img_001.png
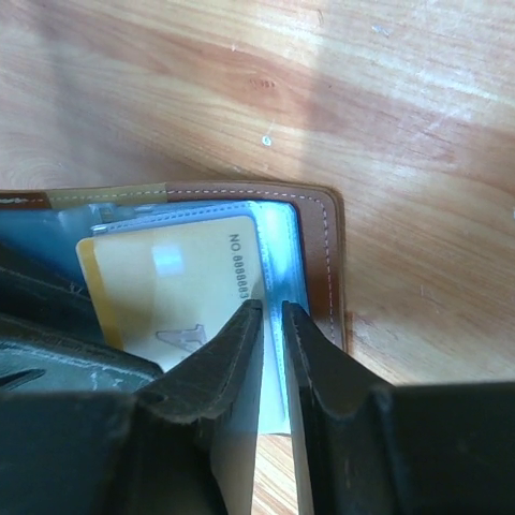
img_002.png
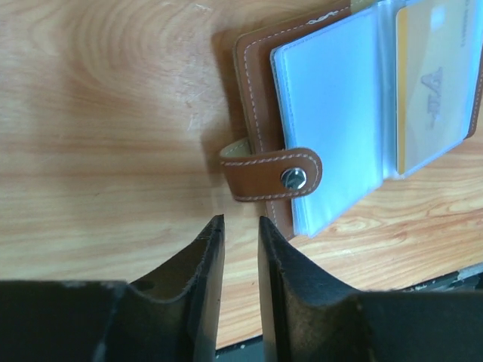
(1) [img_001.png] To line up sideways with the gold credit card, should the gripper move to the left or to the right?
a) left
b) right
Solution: a) left
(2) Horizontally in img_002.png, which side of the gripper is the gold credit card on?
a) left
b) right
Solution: b) right
